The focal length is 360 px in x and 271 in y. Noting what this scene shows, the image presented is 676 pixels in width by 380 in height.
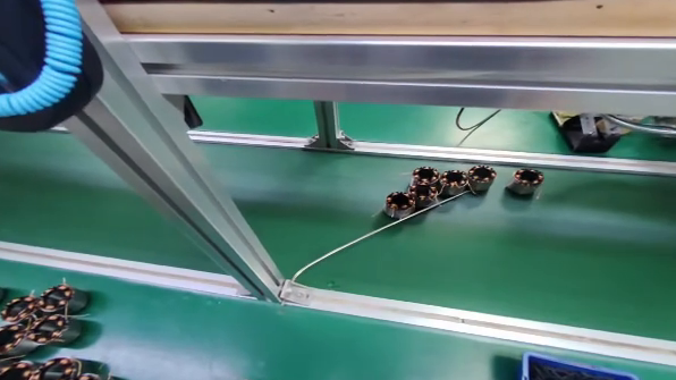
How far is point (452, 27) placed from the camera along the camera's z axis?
145 mm

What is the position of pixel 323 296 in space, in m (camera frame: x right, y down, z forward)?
(-0.023, 0.218, 0.547)

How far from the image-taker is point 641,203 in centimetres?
67.0

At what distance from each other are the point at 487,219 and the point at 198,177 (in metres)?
0.558

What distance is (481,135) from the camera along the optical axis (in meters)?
0.833

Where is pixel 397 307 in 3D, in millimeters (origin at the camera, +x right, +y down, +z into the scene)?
(88, 233, 531)

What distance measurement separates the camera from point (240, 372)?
1.560 feet

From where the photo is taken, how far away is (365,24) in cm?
14.9

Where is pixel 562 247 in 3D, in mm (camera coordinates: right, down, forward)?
(385, 132, 628)

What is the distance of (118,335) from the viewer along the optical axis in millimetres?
528

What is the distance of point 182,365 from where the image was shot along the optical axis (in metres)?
0.486

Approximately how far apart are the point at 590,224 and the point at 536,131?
0.300m

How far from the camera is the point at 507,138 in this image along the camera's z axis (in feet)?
2.697

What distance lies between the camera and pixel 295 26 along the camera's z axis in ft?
0.513

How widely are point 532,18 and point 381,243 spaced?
1.715ft
